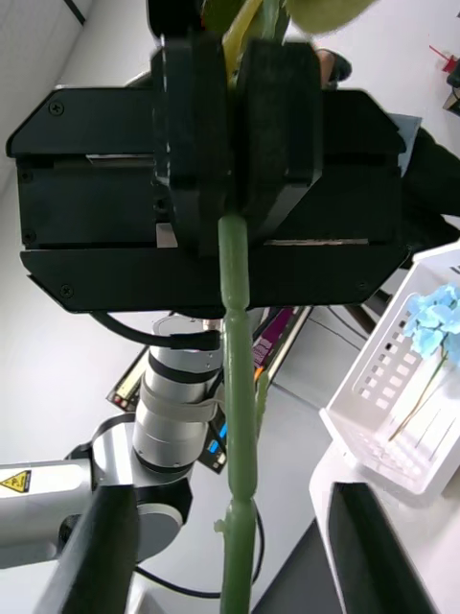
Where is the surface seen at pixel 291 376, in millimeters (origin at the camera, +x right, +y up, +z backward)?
(404, -413, -2282)

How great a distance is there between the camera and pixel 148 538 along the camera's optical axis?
33.1 centimetres

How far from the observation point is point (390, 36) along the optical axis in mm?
2162

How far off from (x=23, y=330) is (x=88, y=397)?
57.8 centimetres

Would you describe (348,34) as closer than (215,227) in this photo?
No

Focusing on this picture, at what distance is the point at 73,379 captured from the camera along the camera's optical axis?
2.277m

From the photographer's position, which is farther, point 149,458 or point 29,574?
point 29,574

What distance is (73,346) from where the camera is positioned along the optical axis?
2.276 m

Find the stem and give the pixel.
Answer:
(235,384)

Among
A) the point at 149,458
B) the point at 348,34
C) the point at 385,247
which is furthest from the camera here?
the point at 348,34

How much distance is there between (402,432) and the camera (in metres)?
0.634

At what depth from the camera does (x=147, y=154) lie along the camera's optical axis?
0.348 ft

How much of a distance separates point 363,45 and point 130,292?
2703 mm

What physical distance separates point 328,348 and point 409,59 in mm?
1749

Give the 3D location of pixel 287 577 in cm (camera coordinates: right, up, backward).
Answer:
(38.2, -165.6, -229.7)

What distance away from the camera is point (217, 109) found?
61mm

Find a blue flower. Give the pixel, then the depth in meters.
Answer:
(436,312), 0.551 meters

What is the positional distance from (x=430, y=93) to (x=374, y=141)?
263.0 centimetres

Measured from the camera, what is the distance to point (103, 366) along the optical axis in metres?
2.266
